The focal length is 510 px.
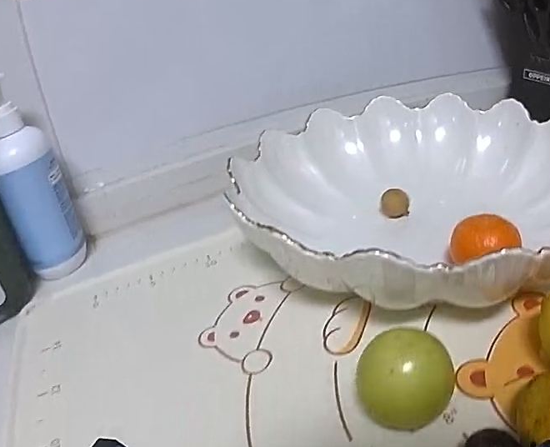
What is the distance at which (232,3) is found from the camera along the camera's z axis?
464mm

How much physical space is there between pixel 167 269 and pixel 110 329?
0.076 m

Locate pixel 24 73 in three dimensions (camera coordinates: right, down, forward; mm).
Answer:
(-232, -144, 422)

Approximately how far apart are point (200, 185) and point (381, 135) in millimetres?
183

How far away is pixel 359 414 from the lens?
24.5 cm

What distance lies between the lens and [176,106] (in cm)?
48.8

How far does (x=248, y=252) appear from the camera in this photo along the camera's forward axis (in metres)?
0.407

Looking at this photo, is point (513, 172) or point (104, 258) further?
point (104, 258)

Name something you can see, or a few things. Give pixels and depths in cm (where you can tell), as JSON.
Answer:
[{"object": "bear-print mat", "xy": [136, 369], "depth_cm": 30.9}, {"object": "small orange", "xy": [486, 238]}, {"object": "tiny brownish round fruit", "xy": [396, 202], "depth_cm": 38.4}]

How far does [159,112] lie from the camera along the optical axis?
1.589ft

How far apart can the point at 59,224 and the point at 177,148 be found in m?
0.143

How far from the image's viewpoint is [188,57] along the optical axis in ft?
1.550

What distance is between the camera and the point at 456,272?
0.238 metres

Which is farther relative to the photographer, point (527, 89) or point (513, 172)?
point (527, 89)

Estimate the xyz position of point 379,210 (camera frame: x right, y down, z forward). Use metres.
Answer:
(0.084, -0.011, 0.412)

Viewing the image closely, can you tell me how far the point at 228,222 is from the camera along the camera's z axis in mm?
461

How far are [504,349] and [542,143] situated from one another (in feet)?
0.701

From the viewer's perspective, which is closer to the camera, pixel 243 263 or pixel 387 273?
pixel 387 273
